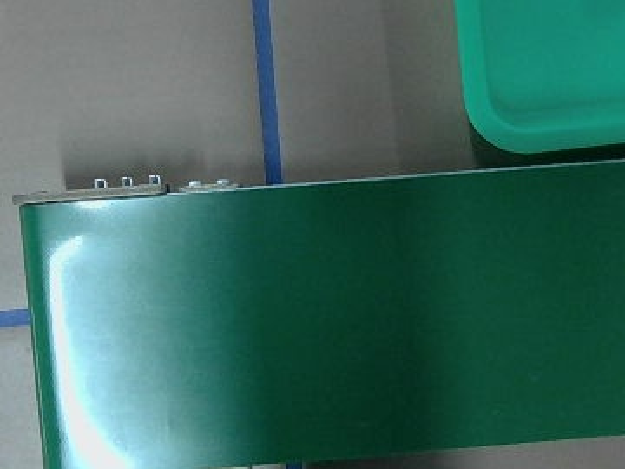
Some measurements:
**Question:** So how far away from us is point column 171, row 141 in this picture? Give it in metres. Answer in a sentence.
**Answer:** In this image, the depth of point column 171, row 141 is roughly 0.489 meters.

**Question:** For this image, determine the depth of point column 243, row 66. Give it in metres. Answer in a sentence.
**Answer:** The distance between the camera and point column 243, row 66 comes out to 0.489 meters.

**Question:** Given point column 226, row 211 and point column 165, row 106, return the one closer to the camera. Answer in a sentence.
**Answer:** Of point column 226, row 211 and point column 165, row 106, the one in front from the camera's view is point column 226, row 211.

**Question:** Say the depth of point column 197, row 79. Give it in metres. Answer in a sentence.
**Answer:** Measured from the camera, point column 197, row 79 is 0.487 meters away.

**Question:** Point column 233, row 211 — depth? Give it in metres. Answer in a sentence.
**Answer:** Seen from the camera, point column 233, row 211 lies at a depth of 0.423 meters.

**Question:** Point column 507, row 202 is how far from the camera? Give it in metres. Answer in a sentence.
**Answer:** The range from the camera to point column 507, row 202 is 0.434 meters.

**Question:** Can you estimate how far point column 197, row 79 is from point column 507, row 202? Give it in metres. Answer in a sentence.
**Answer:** The real-world distance between point column 507, row 202 and point column 197, row 79 is approximately 0.199 meters.

